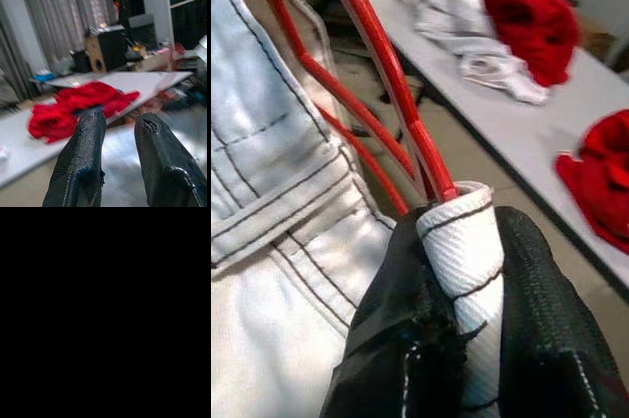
camera depth of the point at <476, 201>	7 centimetres
camera depth of the point at <470, 90>	62 centimetres
camera depth of the point at <513, 23>	63 centimetres
camera depth of the point at <442, 79>	60 centimetres
camera depth of the point at <444, 229>	7 centimetres
camera depth of the point at <526, 186>	49 centimetres
estimated depth of the point at <472, 30>	66 centimetres
